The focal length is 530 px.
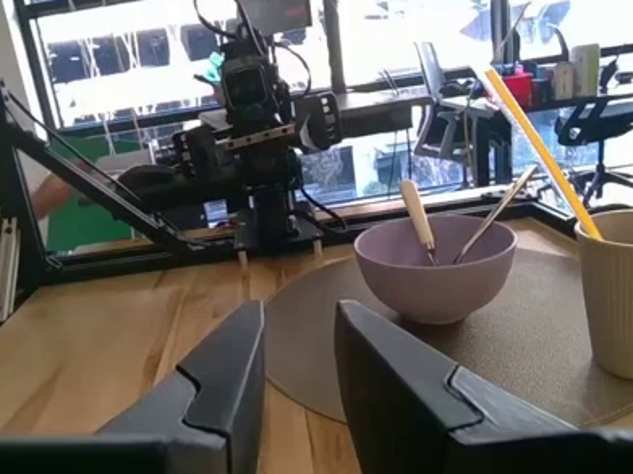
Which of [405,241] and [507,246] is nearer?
[507,246]

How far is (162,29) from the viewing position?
3.011 m

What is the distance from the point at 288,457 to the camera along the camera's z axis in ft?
1.183

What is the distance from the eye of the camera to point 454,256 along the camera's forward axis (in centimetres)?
56.2

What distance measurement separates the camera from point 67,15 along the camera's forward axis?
2919 millimetres

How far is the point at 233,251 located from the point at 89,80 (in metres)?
2.787

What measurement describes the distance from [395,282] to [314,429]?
152mm

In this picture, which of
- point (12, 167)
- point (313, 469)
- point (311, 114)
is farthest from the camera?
point (12, 167)

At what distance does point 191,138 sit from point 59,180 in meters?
0.315

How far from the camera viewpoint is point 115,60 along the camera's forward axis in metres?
3.023

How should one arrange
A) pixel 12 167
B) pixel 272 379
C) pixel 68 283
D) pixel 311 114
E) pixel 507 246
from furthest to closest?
pixel 68 283 > pixel 12 167 > pixel 311 114 > pixel 507 246 > pixel 272 379

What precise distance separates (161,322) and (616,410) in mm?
430

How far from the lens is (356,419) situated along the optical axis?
0.093 metres

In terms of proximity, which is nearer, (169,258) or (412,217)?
(412,217)

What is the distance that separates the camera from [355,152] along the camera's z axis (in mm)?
3337

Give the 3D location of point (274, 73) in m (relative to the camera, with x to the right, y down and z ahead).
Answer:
(-0.048, -0.182, 0.583)

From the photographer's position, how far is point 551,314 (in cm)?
51.1

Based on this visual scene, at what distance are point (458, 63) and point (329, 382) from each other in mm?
3326

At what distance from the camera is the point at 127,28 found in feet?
9.792

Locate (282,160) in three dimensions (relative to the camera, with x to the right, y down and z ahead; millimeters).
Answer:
(-47, -102, 703)

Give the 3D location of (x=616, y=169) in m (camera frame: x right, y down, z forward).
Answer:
(1.851, -0.427, 3.505)

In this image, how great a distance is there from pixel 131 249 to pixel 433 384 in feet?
2.517

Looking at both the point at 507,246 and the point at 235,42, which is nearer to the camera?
the point at 507,246
